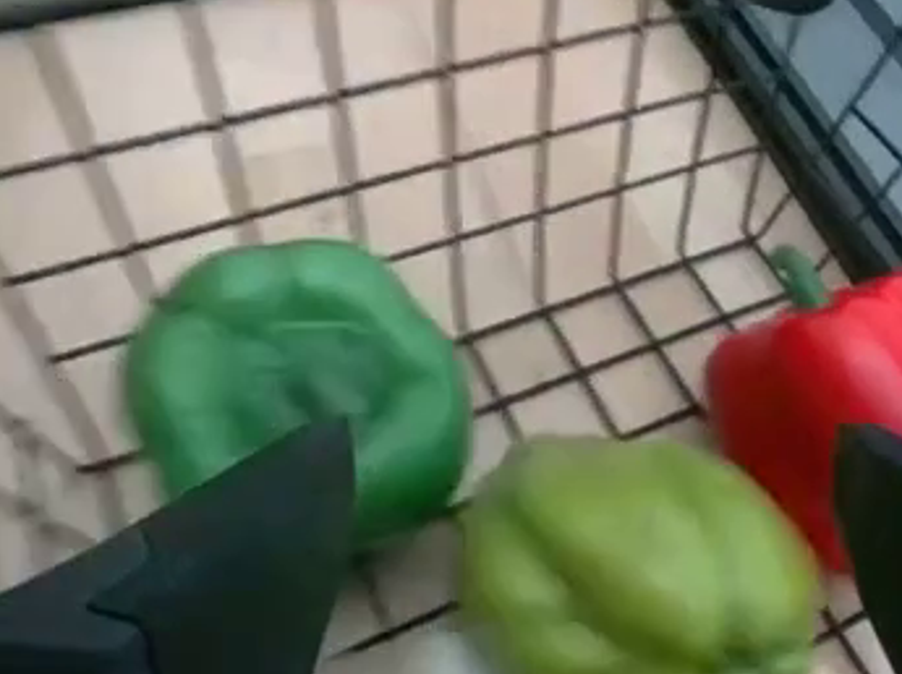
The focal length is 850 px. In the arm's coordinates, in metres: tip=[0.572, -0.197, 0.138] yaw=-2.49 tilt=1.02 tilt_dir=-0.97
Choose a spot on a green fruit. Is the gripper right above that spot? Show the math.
Green fruit: pixel (639, 570)
Spot straight below the gripper: (551, 617)
Error right in the image ~ 0.015 m
Error up in the image ~ 0.006 m
Image right, in the arm's axes = (cos(yaw), sin(yaw)) = (cos(-2.49), sin(-2.49)) = (-0.795, -0.606)
Image up, in the arm's axes = (-sin(yaw), cos(yaw)) = (0.606, -0.795)
Move = error right * image right + error up * image up = 0.015 * (-0.795, -0.606) + 0.006 * (0.606, -0.795) = (-0.008, -0.014) m
New position = tip + move = (0.572, -0.197) + (-0.008, -0.014) = (0.564, -0.211) m
Distance to move = sqrt((-0.008)**2 + (-0.014)**2) = 0.016 m
Lined up (within 0.02 m)? 0.016 < 0.02, so yes
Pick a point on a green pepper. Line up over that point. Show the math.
Green pepper: pixel (286, 343)
Spot straight below the gripper: (551, 617)
Error right in the image ~ -0.056 m
Error up in the image ~ 0.052 m
Image right, in the arm's axes = (cos(yaw), sin(yaw)) = (cos(-2.49), sin(-2.49)) = (-0.795, -0.606)
Image up, in the arm's axes = (-sin(yaw), cos(yaw)) = (0.606, -0.795)
Move = error right * image right + error up * image up = -0.056 * (-0.795, -0.606) + 0.052 * (0.606, -0.795) = (0.076, -0.007) m
New position = tip + move = (0.572, -0.197) + (0.076, -0.007) = (0.648, -0.204) m
Distance to move = sqrt(0.076**2 + (-0.007)**2) = 0.076 m
Lined up already (within 0.02 m)? 0.076 >= 0.02, so no
